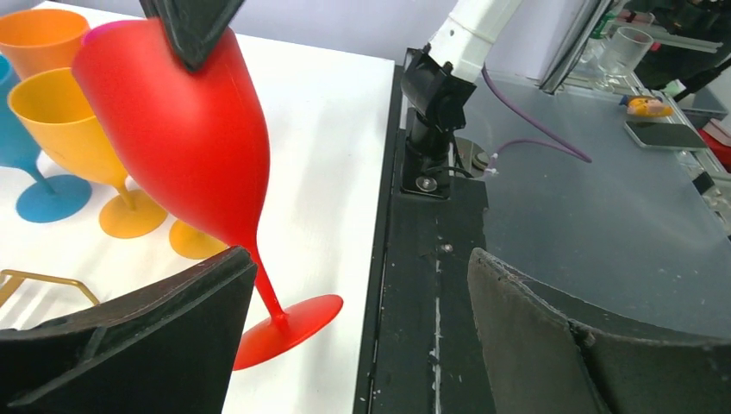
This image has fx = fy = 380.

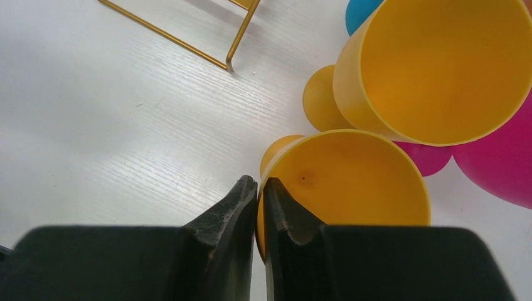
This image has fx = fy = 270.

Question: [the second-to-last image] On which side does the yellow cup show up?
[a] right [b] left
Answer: [b]

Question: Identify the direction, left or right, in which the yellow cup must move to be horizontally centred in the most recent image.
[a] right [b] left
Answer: [b]

